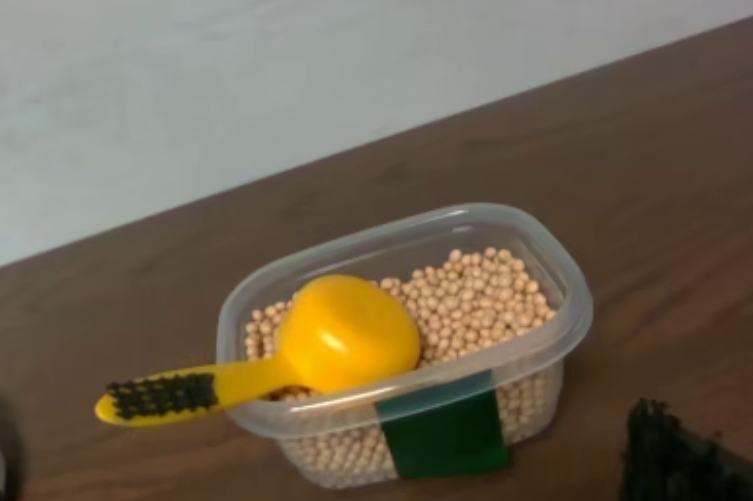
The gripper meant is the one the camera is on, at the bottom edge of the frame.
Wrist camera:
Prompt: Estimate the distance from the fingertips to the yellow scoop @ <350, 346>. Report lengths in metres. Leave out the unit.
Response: 0.175

